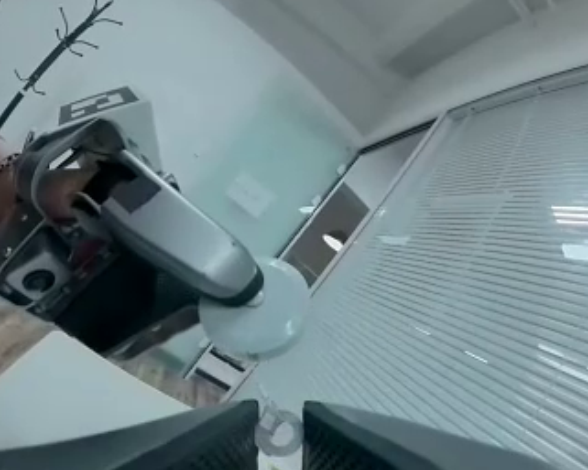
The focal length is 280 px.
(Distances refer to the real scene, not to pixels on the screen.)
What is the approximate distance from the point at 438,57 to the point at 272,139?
1.645 m

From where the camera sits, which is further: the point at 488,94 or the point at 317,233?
the point at 317,233

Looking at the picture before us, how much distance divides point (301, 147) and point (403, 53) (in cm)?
139.2

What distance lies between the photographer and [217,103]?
1.898 m

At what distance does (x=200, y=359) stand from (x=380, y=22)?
325.6 cm

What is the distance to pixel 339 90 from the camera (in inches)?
86.71

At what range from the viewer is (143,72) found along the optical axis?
1.744m

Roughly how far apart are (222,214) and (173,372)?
1.325 m

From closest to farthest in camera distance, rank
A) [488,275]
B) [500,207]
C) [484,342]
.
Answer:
[484,342] < [488,275] < [500,207]

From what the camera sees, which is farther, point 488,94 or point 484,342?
point 488,94

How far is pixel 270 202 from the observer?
1999 millimetres

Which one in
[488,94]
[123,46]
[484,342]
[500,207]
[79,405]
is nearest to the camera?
[79,405]

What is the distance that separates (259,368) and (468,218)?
0.998 m

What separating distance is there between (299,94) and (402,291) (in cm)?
182.5

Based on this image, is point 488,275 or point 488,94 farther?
point 488,94

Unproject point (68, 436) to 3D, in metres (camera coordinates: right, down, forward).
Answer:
(-0.215, 0.186, 0.171)

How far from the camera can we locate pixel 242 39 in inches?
77.38

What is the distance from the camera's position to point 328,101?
216.1cm

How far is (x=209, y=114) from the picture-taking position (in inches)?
74.08

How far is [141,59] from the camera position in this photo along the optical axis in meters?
1.738

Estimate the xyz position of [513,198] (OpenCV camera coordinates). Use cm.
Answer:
(66.5, -12.7, 71.5)

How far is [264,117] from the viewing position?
1.996 meters

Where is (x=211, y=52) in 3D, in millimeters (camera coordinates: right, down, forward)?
(-613, -1424, 1892)
